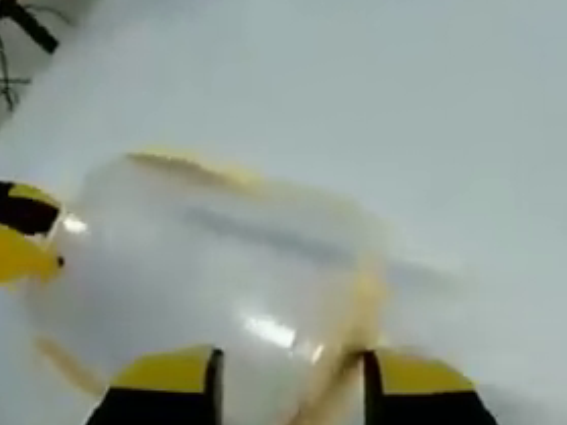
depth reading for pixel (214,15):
40 cm.
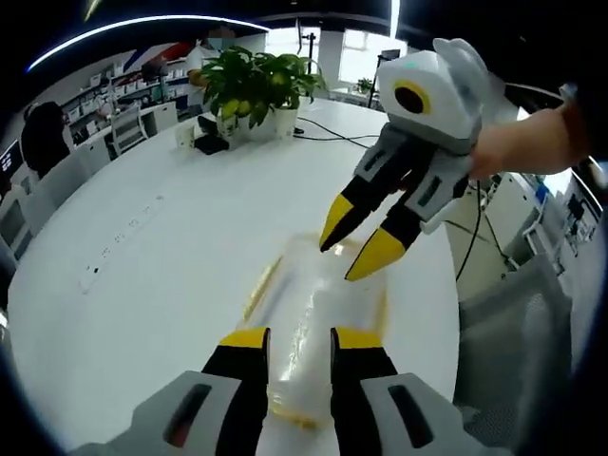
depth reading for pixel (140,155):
54 cm.
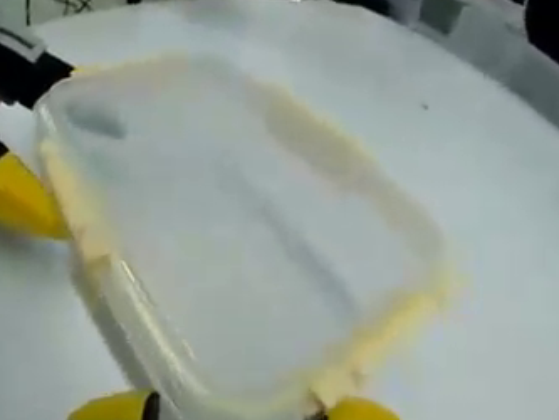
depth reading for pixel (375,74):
45 cm.
